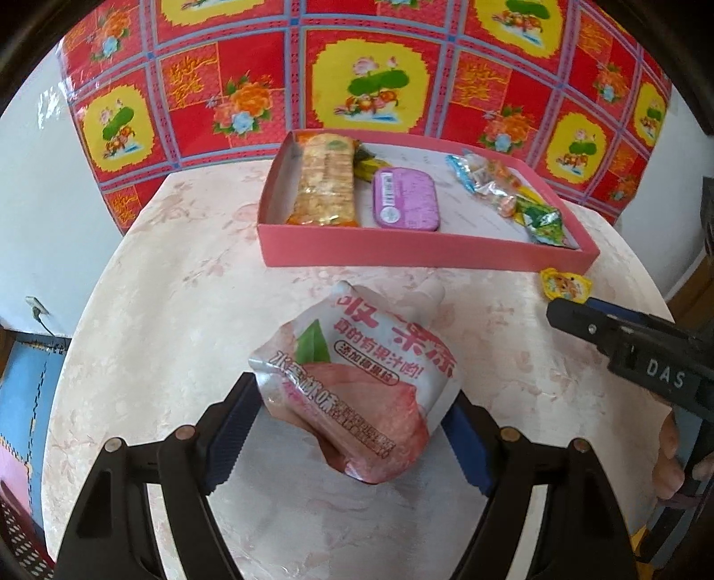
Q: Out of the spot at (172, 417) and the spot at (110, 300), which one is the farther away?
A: the spot at (110, 300)
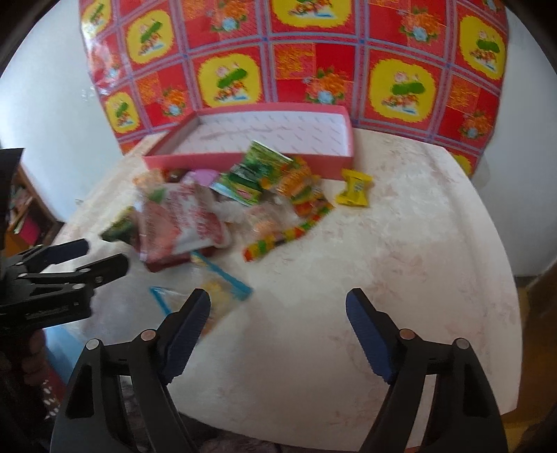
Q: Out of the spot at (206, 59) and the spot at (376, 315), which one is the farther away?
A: the spot at (206, 59)
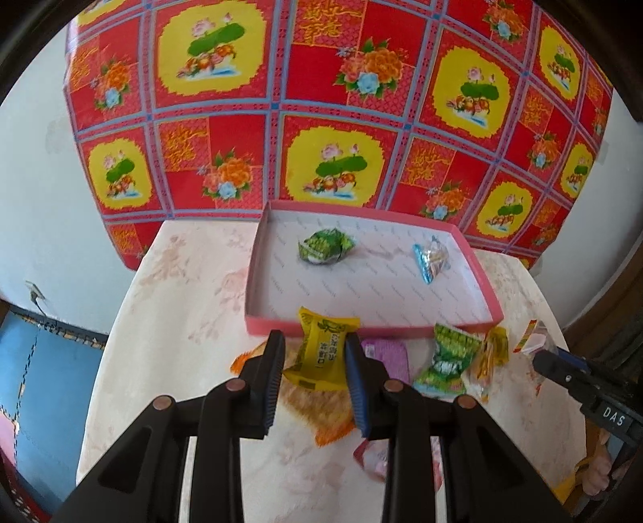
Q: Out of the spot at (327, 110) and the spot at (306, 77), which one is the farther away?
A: the spot at (327, 110)
